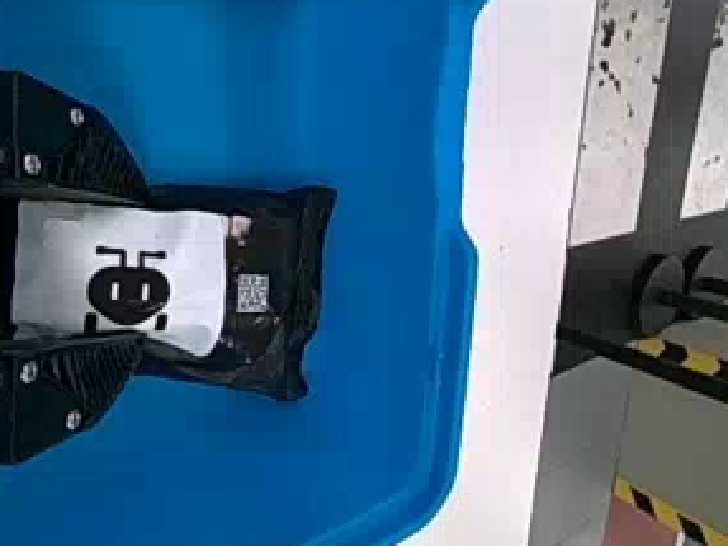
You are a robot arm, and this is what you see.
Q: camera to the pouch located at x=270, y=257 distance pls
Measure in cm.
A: 19.9 cm.
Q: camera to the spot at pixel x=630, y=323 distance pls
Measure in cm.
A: 218.4 cm.
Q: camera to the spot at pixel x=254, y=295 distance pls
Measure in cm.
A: 19.9 cm.
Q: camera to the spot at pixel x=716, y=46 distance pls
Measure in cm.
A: 203.5 cm.
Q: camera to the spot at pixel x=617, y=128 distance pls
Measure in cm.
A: 178.5 cm.
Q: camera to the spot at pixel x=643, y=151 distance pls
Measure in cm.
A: 191.4 cm.
